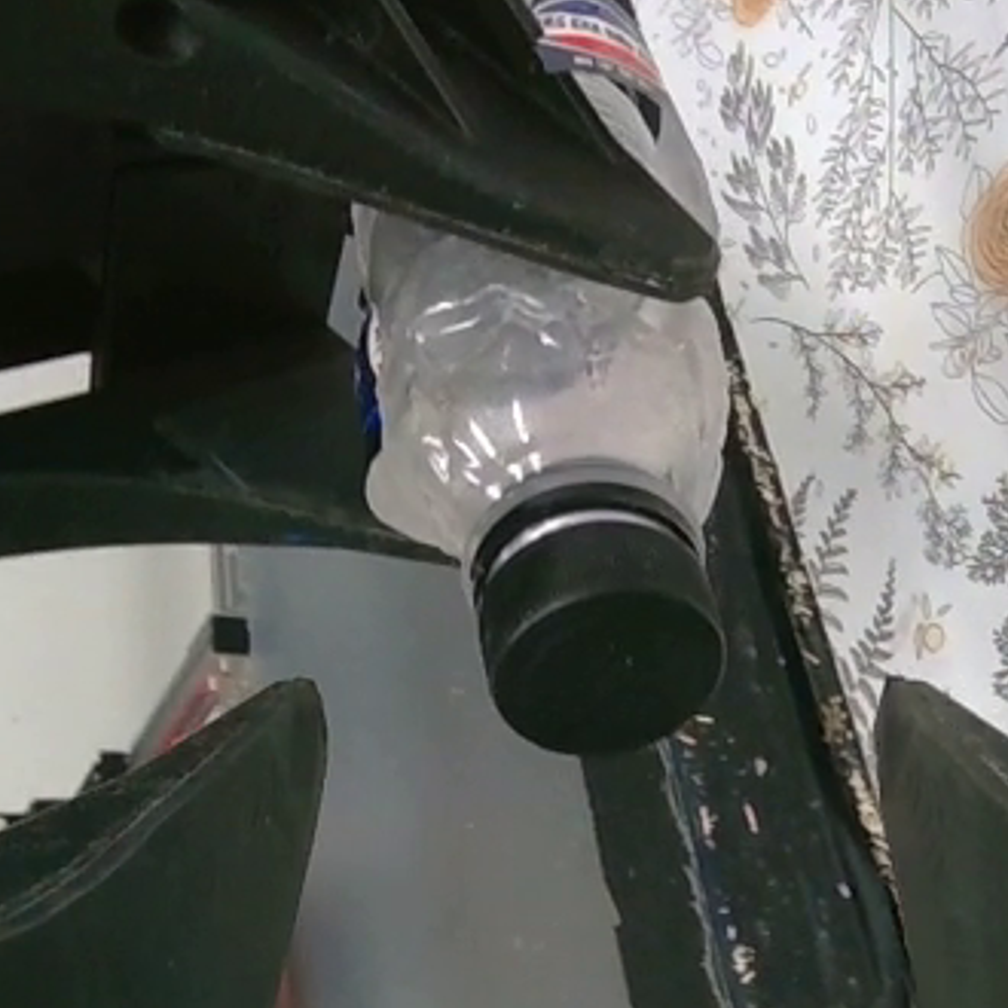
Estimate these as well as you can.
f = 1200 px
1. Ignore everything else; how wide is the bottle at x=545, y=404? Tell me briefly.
Somewhere near 5 cm.
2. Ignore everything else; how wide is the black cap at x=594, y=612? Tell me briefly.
Somewhere near 3 cm.
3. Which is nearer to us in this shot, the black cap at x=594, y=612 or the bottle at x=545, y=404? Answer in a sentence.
The black cap is closer to the camera.
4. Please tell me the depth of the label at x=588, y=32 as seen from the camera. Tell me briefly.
About 19 cm from the camera.
